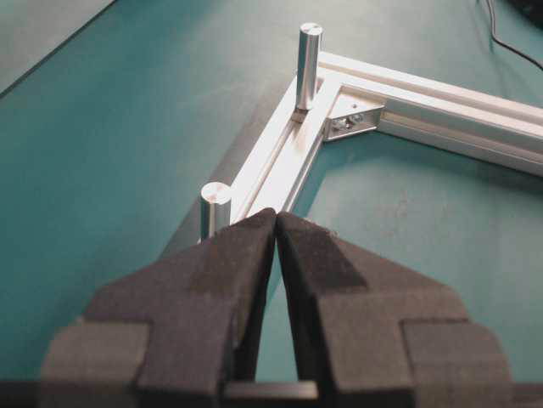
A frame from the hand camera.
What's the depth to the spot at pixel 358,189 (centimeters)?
32.3 cm
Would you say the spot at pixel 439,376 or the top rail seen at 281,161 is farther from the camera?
The top rail seen at 281,161
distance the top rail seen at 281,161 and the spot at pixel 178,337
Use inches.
9.4 in
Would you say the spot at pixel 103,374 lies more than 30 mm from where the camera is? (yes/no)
Yes
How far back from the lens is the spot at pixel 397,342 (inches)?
2.7 in
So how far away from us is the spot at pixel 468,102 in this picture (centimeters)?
34.4 cm
